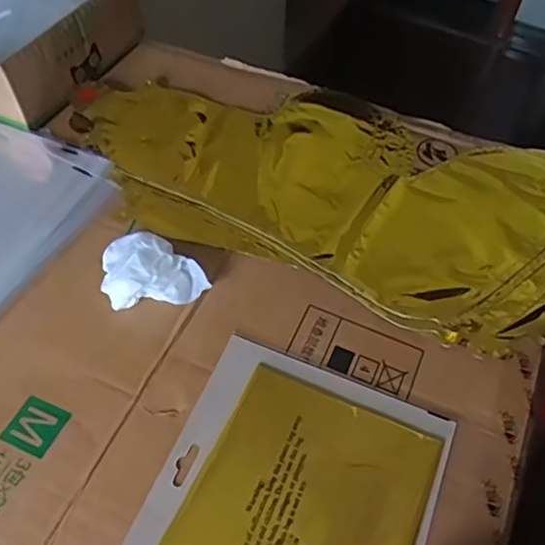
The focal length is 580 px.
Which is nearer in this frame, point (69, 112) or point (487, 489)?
point (487, 489)

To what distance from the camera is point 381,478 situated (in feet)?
1.17

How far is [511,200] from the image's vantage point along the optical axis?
0.51 m

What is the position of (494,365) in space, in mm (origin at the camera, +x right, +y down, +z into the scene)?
(161, 68, 414)

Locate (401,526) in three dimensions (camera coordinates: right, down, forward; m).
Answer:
(0.078, 0.154, 0.341)

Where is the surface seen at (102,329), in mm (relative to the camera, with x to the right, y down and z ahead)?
(-121, 41, 414)

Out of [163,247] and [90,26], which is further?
[90,26]

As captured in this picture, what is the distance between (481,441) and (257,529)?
0.16 metres

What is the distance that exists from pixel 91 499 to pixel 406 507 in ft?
0.63

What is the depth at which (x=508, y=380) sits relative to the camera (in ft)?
1.34

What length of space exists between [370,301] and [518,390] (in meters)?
0.12

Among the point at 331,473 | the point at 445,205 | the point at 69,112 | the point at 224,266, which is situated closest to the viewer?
the point at 331,473

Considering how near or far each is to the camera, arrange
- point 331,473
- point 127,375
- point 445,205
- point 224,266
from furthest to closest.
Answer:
point 445,205 → point 224,266 → point 127,375 → point 331,473

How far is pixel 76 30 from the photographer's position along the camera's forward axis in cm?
54.1

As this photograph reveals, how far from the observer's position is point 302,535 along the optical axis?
0.33m

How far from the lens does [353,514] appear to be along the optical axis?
13.52 inches

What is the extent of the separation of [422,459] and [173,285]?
0.21 metres

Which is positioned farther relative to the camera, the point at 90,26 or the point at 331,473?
the point at 90,26

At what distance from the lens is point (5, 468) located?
1.168 ft

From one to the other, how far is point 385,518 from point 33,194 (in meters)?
0.37

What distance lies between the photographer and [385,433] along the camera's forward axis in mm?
375

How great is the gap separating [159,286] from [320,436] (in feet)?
0.51

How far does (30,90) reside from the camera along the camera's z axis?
20.32 inches
